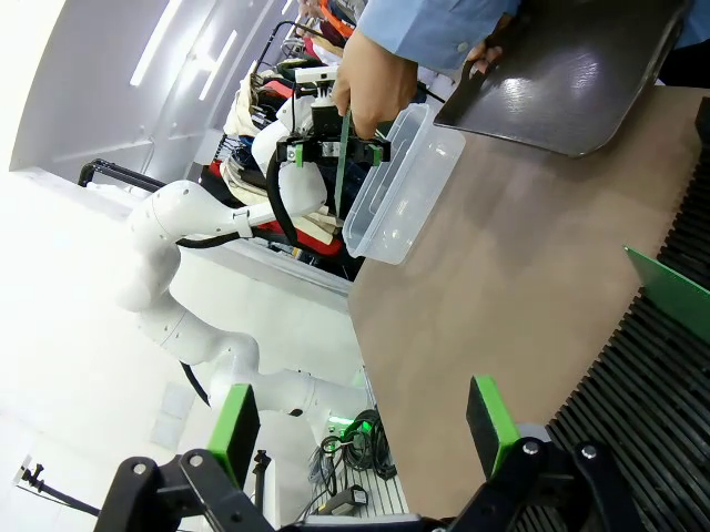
Tell me how far into the scene pixel (333, 282) sits, measured from the camera. [metres] Return JSON. Answer: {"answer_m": 2.40}
What's nearer the camera in this picture, pixel (578, 327) or pixel (450, 151)? Return JSON. Answer: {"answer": "pixel (578, 327)"}
If I'm looking through this camera, how far away is pixel (211, 133) (metres)? Return JSON. Answer: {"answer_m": 5.78}
Please tell me the depth of pixel (621, 152) as seen from the camera. [metres] Return JSON. Answer: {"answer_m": 0.35}
Guess how far pixel (109, 261) is from the lens. [metres] Return JSON. Answer: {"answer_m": 1.78}
Looking at this photo, what's the depth of pixel (44, 377) (metres)? Return JSON. Answer: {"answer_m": 1.93}
